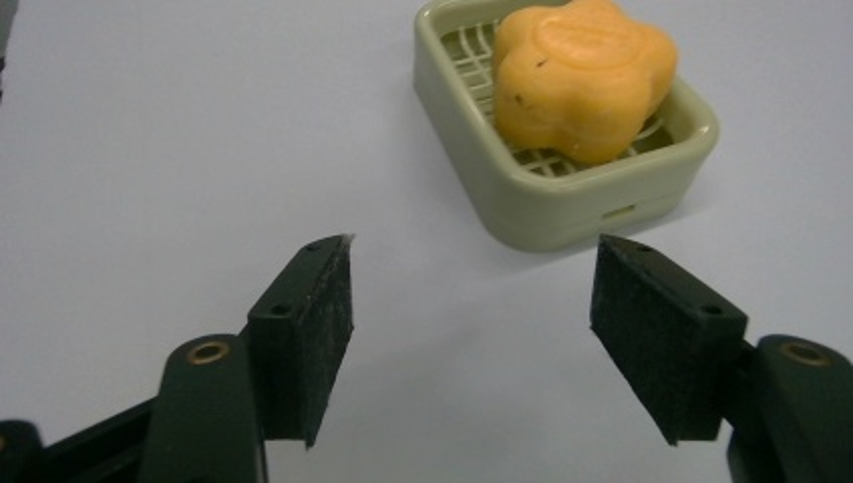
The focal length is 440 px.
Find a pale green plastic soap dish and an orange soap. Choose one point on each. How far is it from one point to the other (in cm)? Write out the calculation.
Pale green plastic soap dish: pixel (524, 190), depth ≈ 14.0 cm
Orange soap: pixel (582, 77), depth ≈ 13.6 cm
Offset in the image plane ≈ 3.9 cm
Depth offset = 14.0 - 13.6 = 0.4 cm
Distance = √(offset in the image plane² + depth offset²) = √(3.9² + 0.4²) = 3.9 cm
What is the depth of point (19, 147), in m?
0.196
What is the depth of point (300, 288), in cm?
7.6
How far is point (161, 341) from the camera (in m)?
0.145
